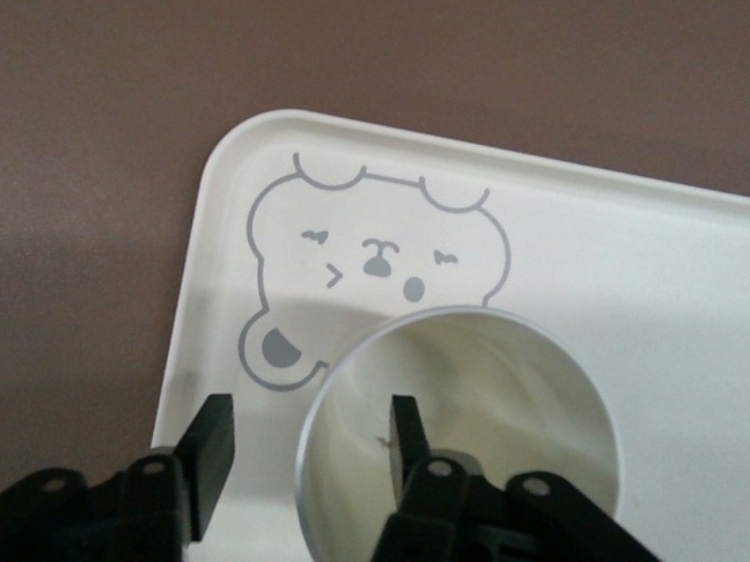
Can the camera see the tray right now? yep
